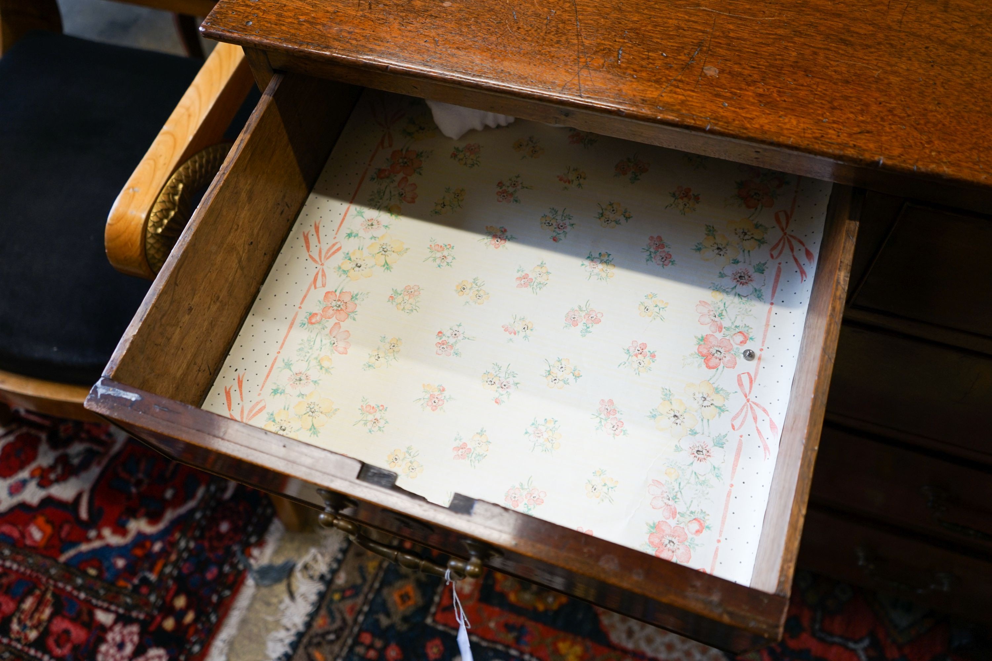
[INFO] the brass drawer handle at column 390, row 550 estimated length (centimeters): 11.7
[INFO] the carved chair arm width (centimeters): 5.9
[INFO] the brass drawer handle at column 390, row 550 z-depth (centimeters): 68.7
